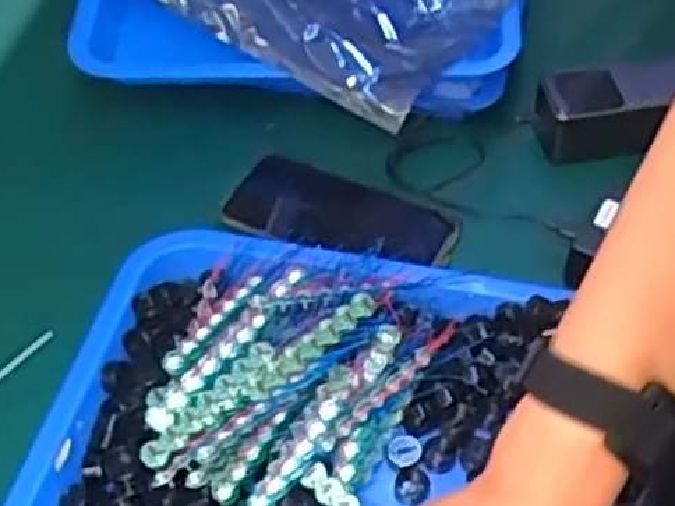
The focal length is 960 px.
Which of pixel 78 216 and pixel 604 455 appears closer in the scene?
pixel 604 455

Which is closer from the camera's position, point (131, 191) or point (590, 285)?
point (590, 285)

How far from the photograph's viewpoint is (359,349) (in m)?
0.59

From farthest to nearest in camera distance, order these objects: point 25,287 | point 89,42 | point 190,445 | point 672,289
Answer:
point 25,287
point 89,42
point 190,445
point 672,289

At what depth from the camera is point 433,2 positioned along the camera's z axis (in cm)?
75.8

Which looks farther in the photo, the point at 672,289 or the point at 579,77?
the point at 579,77

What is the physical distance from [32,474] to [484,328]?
0.956 feet

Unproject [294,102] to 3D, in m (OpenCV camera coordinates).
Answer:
(-0.031, -0.119, 0.810)

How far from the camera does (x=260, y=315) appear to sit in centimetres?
59.5

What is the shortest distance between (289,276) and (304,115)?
21.6 cm

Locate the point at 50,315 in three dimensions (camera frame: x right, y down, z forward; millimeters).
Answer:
(-229, 54, 820)

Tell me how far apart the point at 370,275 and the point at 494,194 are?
15.3 centimetres

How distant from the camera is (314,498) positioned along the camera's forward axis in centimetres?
55.4

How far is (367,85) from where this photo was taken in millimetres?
698

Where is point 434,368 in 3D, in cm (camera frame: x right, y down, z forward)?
(6.2, 7.4, 60.2)

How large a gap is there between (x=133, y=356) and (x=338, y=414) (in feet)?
0.47

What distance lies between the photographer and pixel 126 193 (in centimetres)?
82.5

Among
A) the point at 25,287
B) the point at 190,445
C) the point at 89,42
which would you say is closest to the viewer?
the point at 190,445

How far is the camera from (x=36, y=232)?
2.636 ft

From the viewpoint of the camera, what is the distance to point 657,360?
370mm

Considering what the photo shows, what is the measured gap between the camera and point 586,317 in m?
0.39

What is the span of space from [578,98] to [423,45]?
0.12 metres

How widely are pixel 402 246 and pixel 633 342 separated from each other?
33.9cm
